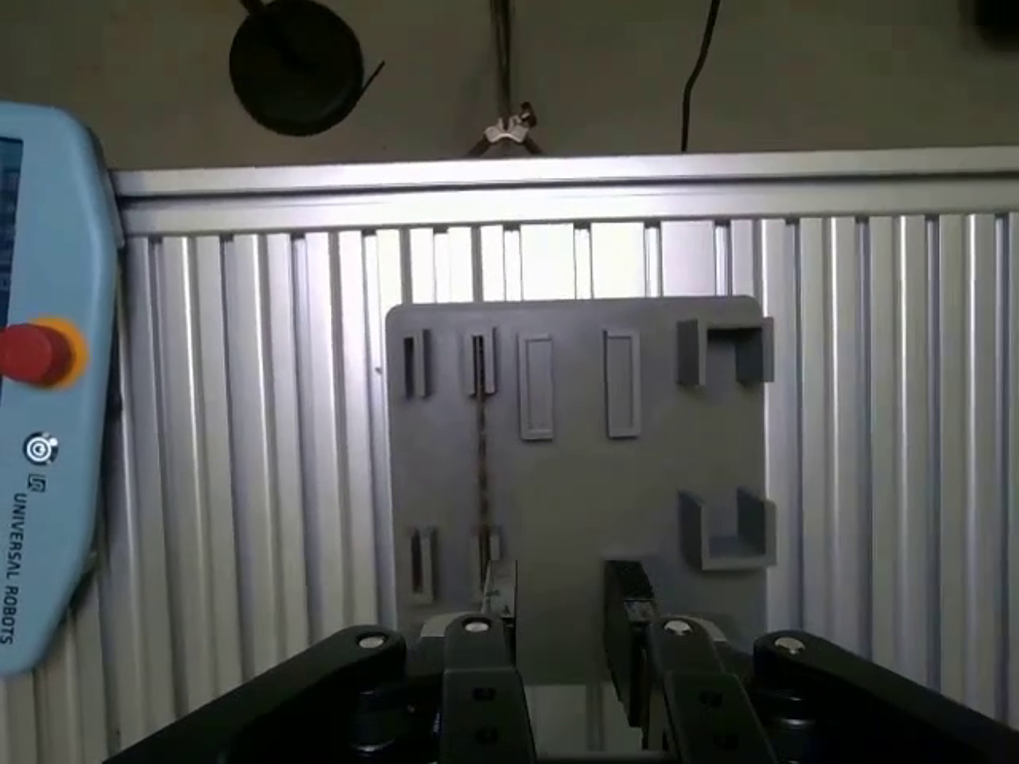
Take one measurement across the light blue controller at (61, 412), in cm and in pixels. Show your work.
Real span ≈ 26.3 cm
Edge pixels: (61, 110), (61, 619)
Span in pixels = 619 − 110 = 509 px
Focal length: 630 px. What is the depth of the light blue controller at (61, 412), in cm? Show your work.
Depth = focal length × real span / span in pixels = 630 × 26.3 / 509 = 32.6 cm
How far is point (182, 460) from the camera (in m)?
0.352
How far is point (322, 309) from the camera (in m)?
0.351
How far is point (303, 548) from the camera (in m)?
0.355
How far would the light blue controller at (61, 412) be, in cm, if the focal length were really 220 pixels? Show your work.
Depth = focal length × real span / span in pixels = 220 × 26.3 / 509 = 11.4 cm
